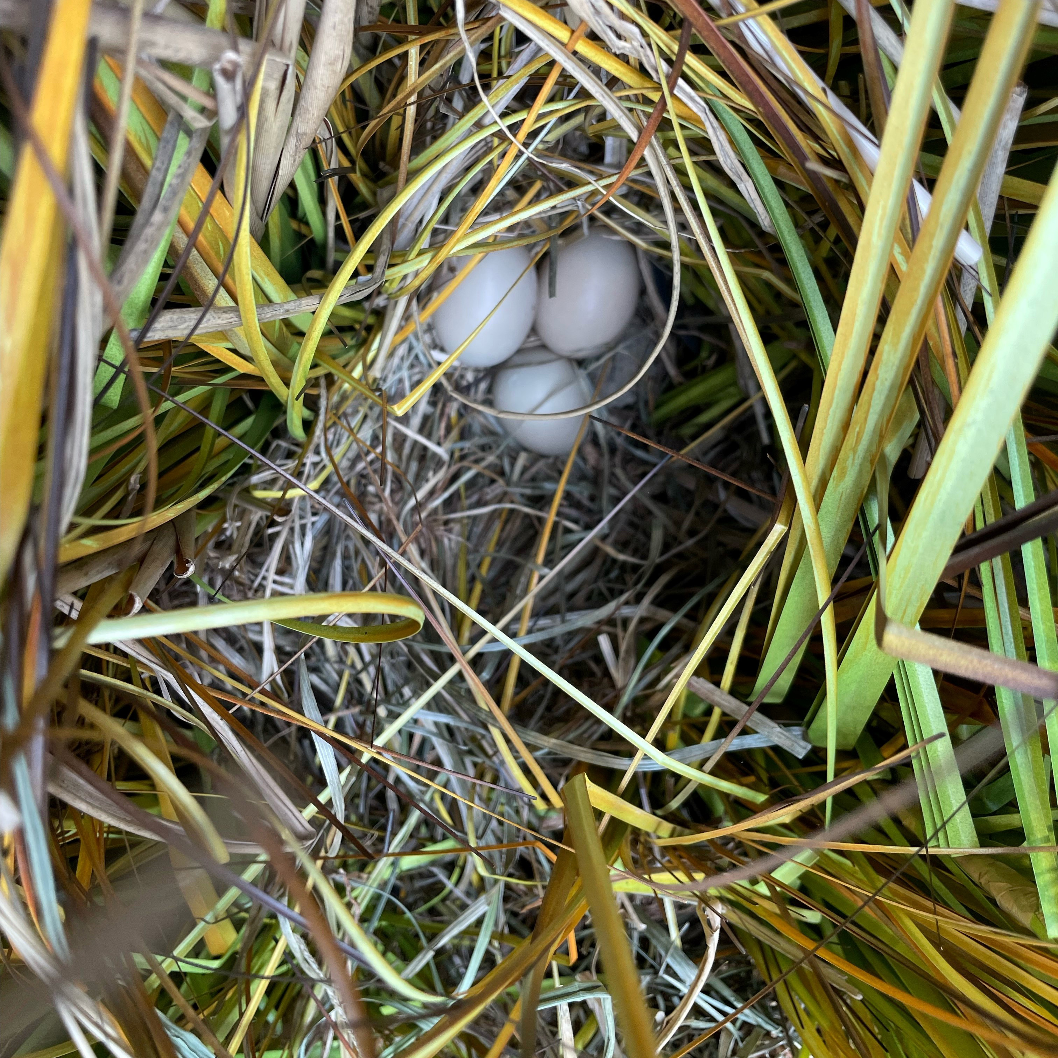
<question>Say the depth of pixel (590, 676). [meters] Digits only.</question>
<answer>0.409</answer>
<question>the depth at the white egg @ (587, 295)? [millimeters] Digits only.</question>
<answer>394</answer>
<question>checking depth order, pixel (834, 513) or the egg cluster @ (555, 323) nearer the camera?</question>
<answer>pixel (834, 513)</answer>
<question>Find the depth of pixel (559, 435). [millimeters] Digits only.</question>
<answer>422</answer>
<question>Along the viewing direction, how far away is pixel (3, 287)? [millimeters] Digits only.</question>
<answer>207</answer>
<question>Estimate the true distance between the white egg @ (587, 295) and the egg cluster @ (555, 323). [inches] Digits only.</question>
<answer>0.8</answer>
